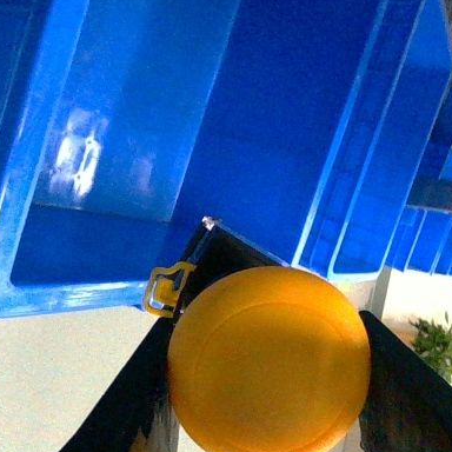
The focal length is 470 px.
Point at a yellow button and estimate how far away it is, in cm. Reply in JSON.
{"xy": [267, 369], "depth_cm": 8.0}
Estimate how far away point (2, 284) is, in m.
0.19
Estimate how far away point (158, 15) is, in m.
0.44
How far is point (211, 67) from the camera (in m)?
0.52
